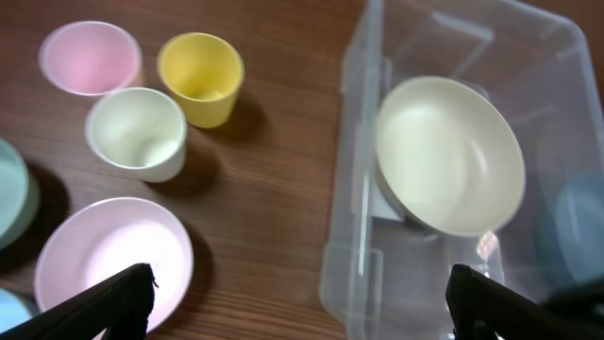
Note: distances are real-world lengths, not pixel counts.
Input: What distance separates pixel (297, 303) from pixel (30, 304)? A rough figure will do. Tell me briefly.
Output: My estimate is 24 cm.
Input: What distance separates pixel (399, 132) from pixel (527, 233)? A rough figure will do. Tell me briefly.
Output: My estimate is 20 cm.
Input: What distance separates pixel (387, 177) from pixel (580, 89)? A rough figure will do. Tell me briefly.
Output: My estimate is 24 cm.
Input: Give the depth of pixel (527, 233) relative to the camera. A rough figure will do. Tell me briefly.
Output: Pixel (527, 233) sits about 38 cm away.
